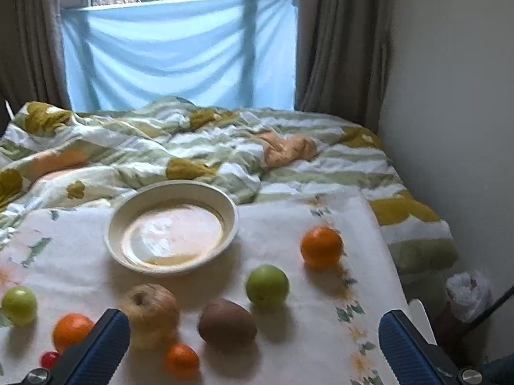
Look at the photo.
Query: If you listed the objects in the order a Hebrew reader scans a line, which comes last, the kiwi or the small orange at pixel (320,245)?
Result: The kiwi.
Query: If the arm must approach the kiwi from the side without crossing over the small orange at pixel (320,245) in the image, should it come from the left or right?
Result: Left.
